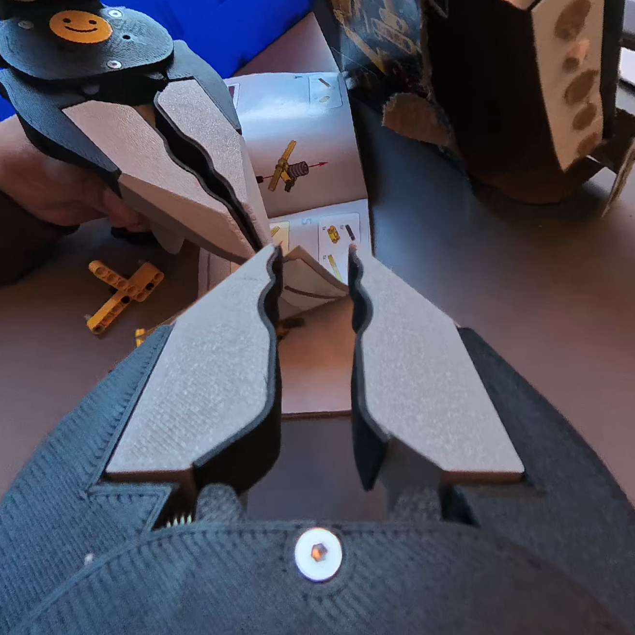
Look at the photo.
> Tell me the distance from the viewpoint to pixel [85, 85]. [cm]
16.1 centimetres
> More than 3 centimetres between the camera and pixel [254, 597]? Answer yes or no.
yes
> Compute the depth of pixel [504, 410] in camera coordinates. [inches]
3.0 inches
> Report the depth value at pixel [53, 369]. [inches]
9.8 inches
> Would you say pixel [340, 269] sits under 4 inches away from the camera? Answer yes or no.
no
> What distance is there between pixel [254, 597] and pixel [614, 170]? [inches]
8.5 inches
